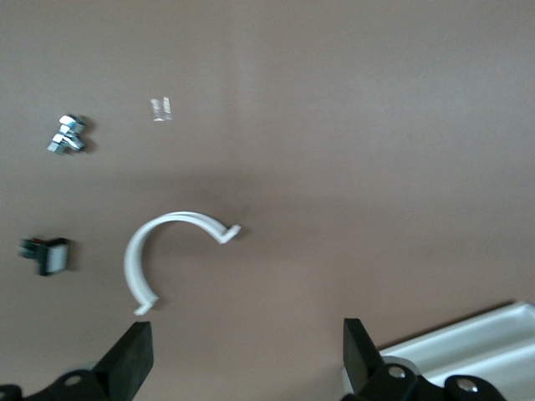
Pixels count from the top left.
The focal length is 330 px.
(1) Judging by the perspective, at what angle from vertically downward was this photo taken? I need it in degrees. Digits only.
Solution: 12
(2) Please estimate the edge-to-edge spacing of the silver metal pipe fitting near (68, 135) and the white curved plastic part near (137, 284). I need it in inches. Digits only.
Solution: 5.2
